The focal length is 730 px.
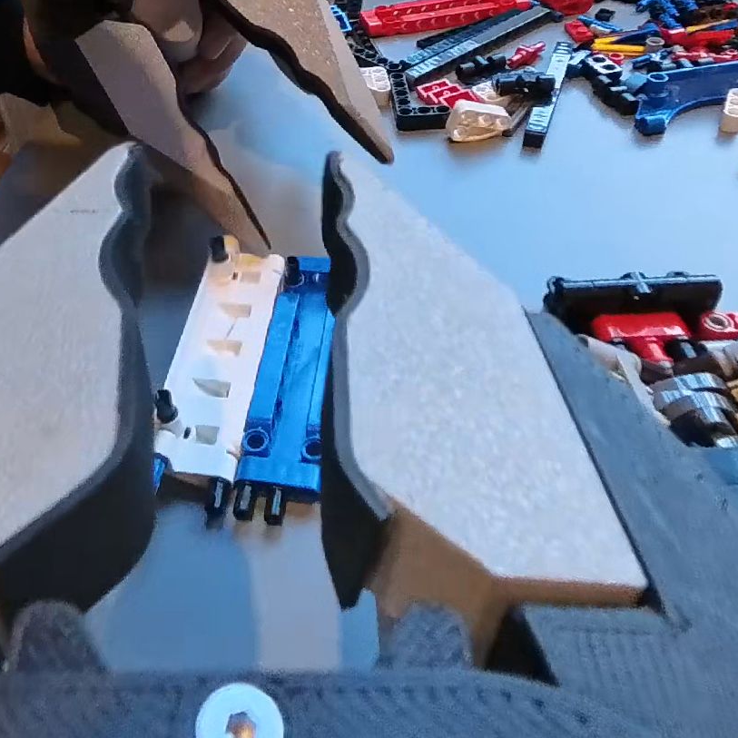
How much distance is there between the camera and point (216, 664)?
0.177m

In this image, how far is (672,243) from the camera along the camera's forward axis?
0.892ft

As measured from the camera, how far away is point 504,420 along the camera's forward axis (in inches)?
3.36

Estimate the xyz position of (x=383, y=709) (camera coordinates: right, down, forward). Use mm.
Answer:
(0, 23, 57)

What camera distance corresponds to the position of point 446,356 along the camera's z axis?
0.300ft

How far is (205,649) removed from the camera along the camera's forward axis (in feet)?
0.588

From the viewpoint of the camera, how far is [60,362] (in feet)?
0.268

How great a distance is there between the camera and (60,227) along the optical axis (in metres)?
0.101

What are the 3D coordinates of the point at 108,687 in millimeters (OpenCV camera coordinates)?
(-19, 22, 55)

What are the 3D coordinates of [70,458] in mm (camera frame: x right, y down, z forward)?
(-31, 9, 72)

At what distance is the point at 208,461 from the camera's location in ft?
0.656

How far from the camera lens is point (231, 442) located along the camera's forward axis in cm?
20.5
